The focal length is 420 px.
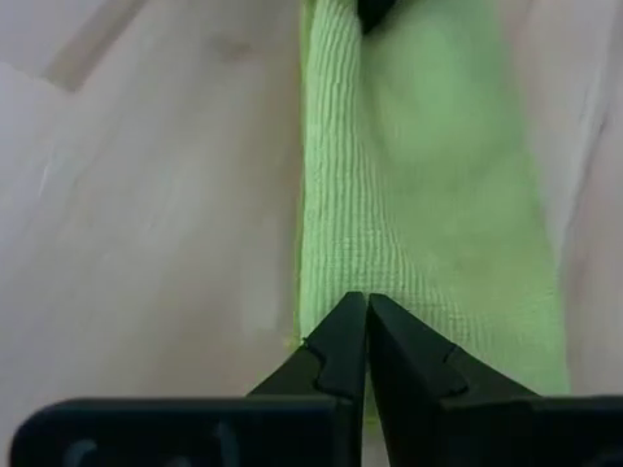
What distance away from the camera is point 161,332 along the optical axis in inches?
4.64

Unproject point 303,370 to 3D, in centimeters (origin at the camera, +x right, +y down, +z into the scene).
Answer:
(-0.1, 2.1, 6.5)

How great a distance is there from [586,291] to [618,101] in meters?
0.098

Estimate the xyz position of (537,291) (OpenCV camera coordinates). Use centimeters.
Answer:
(7.6, 1.9, 13.8)

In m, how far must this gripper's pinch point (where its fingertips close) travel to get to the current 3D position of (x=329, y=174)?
0.041

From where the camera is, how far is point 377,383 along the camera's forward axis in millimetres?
90

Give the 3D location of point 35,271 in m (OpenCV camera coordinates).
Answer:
(-0.074, 0.010, 0.114)

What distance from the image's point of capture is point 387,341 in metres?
0.080

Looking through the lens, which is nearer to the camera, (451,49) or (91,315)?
(91,315)

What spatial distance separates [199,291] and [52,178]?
5.2 cm

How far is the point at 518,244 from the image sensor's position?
0.141 m

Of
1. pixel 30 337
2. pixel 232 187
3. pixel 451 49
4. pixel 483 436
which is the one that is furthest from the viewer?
pixel 451 49

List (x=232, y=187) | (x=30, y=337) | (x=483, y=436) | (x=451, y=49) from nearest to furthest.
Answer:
(x=483, y=436) < (x=30, y=337) < (x=232, y=187) < (x=451, y=49)

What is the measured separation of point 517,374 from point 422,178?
0.068 metres

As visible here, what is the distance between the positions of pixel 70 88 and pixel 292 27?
0.077 metres

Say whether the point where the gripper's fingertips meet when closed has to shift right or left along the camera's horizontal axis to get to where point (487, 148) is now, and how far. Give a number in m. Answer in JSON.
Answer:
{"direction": "right", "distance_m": 0.048}

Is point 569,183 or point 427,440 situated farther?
point 569,183

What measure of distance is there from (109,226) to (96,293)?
0.063ft

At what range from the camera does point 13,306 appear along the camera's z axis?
0.364 feet

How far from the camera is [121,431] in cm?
3.6

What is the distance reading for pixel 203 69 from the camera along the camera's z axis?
141 millimetres

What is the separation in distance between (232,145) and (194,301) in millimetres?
51

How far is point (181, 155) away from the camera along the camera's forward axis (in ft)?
0.433

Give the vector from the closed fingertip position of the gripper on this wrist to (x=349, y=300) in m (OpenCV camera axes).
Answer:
(-0.005, -0.004, -0.009)

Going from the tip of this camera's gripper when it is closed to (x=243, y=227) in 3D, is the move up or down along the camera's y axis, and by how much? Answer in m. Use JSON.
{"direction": "up", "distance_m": 0.022}

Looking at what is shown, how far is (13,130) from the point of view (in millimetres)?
122

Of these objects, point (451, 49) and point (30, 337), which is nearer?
point (30, 337)
